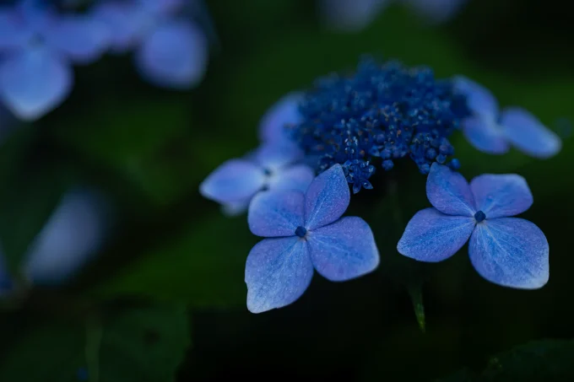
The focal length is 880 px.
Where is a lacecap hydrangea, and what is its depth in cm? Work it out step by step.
Location: (360, 152)
Edges: (208, 197), (557, 149)
Size in pixels = sqrt((557 - 208)**2 + (197 - 149)**2) = 352 px
True size ~ 10.1 cm
Depth = focal length * true size / size in pixels = 880 * 10.1 / 352 = 25.2 cm
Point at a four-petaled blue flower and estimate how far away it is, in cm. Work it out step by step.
Location: (483, 228)
Edges: (427, 196), (547, 258)
Size in pixels = sqrt((547 - 427)**2 + (258 - 196)**2) = 135 px
True size ~ 3.6 cm
Depth = focal length * true size / size in pixels = 880 * 3.6 / 135 = 23.5 cm
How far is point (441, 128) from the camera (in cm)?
25.9
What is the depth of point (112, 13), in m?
0.337
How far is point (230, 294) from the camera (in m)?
0.283
